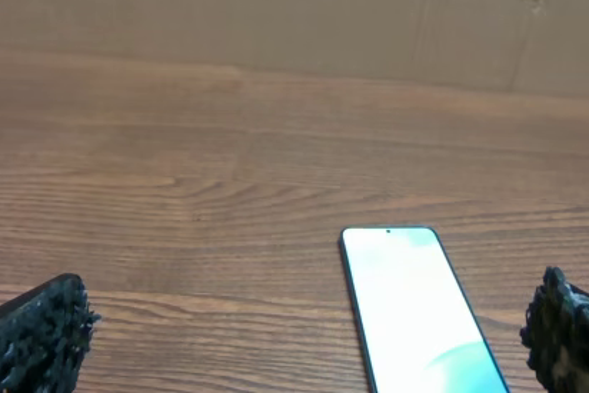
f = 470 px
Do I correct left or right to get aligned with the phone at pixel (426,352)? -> Right.
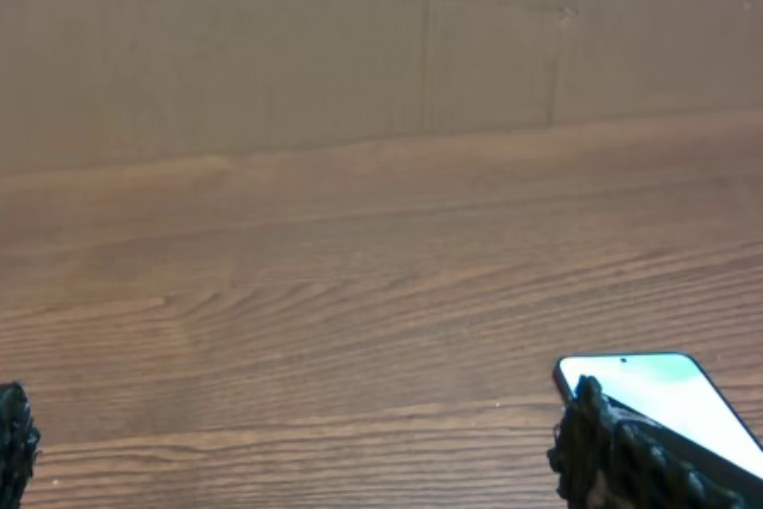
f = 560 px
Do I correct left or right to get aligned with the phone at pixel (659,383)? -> Right.
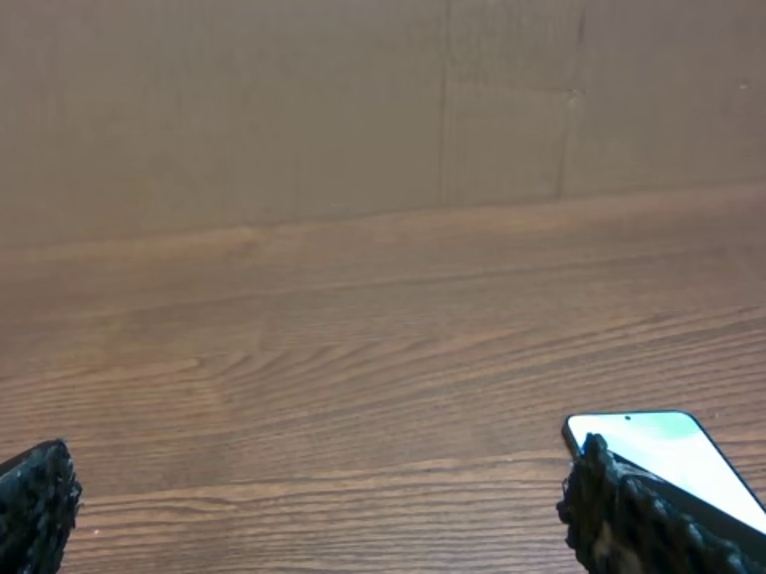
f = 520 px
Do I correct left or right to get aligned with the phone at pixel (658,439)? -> Right.
